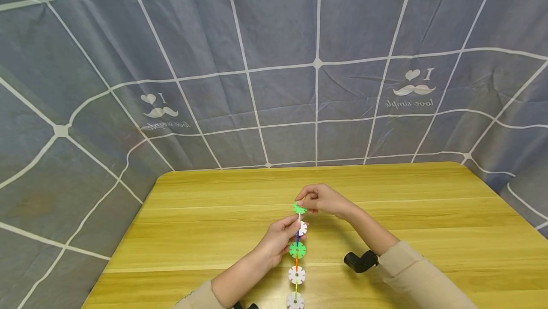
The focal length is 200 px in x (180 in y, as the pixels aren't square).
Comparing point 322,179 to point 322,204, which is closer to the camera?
point 322,204

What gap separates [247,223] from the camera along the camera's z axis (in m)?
0.52

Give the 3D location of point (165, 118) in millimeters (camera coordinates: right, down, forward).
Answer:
(-293, -104, 533)

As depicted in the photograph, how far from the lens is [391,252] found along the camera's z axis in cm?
31.4

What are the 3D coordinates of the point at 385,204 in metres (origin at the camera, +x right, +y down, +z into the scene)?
(0.296, 0.153, 0.548)

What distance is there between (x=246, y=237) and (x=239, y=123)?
0.32 meters

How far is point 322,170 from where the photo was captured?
2.137 ft

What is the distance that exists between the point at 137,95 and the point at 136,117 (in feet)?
0.22

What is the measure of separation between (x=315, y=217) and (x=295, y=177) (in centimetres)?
16.4

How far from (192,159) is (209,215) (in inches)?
8.06

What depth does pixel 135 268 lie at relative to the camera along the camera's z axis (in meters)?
0.44

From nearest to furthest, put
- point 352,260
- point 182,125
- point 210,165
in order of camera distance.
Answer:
point 352,260
point 182,125
point 210,165

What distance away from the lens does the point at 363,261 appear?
0.36 m

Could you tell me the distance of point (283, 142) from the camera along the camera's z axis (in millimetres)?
600

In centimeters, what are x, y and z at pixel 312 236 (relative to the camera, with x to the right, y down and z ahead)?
(8.6, 22.0, 48.4)

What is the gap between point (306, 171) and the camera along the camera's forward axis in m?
0.66

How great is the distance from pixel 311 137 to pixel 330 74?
0.20 meters

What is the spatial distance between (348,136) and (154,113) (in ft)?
1.73

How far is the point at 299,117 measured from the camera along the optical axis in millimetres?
536

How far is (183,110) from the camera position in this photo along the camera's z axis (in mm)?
503

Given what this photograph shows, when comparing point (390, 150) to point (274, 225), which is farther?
point (390, 150)

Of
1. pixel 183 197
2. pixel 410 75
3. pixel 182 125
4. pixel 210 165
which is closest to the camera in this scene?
pixel 410 75

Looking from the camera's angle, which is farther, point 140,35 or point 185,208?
point 185,208
